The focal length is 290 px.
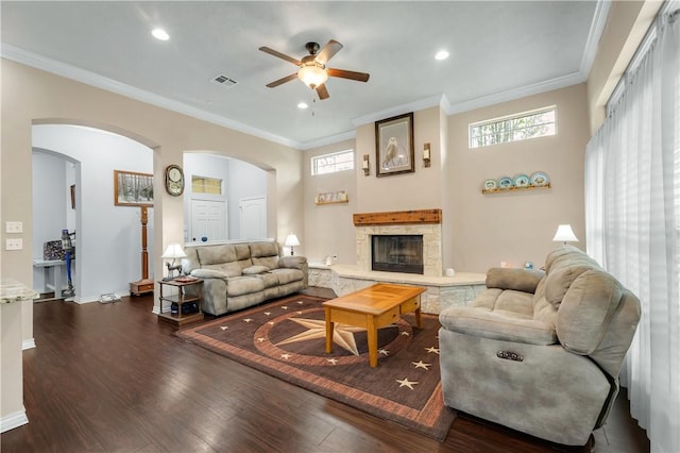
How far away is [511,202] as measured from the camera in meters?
4.50

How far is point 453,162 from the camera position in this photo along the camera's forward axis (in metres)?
5.04

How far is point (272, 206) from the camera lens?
6.42 m

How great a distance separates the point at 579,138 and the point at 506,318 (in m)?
3.67

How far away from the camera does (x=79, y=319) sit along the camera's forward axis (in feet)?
13.5

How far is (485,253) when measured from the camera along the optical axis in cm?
473

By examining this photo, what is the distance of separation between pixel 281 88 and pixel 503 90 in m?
3.41

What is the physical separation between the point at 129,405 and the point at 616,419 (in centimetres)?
340

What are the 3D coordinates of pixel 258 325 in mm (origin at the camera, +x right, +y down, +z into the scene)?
(-1068, 1305, 3754)

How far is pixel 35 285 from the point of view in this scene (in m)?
5.83

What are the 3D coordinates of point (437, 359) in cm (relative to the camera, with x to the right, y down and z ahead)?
(93, 127, 272)

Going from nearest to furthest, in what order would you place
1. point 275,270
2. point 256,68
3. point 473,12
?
point 473,12 < point 256,68 < point 275,270

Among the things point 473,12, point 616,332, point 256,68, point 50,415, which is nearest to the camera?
point 616,332

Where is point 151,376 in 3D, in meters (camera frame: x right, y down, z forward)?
(-1.65, 1.31, 2.50)

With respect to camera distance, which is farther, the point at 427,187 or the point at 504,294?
the point at 427,187

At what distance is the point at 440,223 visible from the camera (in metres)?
4.68

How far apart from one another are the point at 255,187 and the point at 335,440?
7156 millimetres

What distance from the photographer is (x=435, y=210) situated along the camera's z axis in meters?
4.66

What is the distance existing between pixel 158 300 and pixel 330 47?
14.2 feet

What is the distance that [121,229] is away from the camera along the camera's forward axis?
19.1 ft

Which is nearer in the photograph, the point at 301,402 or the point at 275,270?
the point at 301,402

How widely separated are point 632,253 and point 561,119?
291 centimetres

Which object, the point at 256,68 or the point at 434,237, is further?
the point at 434,237
